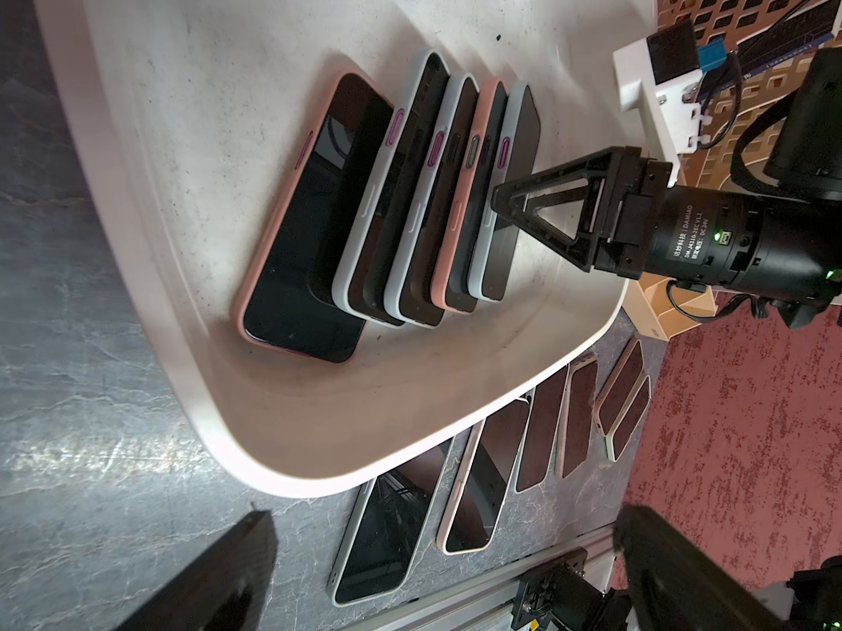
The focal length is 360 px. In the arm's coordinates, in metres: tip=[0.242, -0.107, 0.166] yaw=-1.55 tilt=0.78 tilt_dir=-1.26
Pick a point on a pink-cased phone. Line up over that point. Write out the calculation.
Pink-cased phone: at (443, 267)
Spot straight below the gripper: (266, 367)
Offset right in the image: about 0.107 m
Offset up in the image: about 0.043 m
Image right, in the arm's axes = (cos(yaw), sin(yaw)) = (cos(-1.55), sin(-1.55)) = (0.021, -1.000)
Image up, in the arm's axes = (-sin(yaw), cos(yaw)) = (1.000, 0.021)
Move = offset right * image right + offset up * image up = 0.107 * (0.021, -1.000) + 0.043 * (1.000, 0.021) = (0.045, -0.106) m
Target = tip + move = (0.242, -0.107) + (0.045, -0.106) = (0.287, -0.213) m
Length of the move = sqrt(0.045^2 + (-0.106)^2) = 0.115 m
Lined up already (within 0.02 m)? 0.115 >= 0.02, so no
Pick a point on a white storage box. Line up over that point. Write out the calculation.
White storage box: at (188, 84)
Spot straight below the gripper: (266, 367)
Offset right in the image: about -0.014 m
Offset up in the image: about 0.126 m
Image right, in the arm's axes = (cos(yaw), sin(yaw)) = (cos(-1.55), sin(-1.55)) = (0.021, -1.000)
Image up, in the arm's axes = (-sin(yaw), cos(yaw)) = (1.000, 0.021)
Move = offset right * image right + offset up * image up = -0.014 * (0.021, -1.000) + 0.126 * (1.000, 0.021) = (0.126, 0.017) m
Target = tip + move = (0.242, -0.107) + (0.126, 0.017) = (0.368, -0.090) m
Length of the move = sqrt(0.126^2 + 0.017^2) = 0.127 m
Lined up already (within 0.02 m)? 0.127 >= 0.02, so no
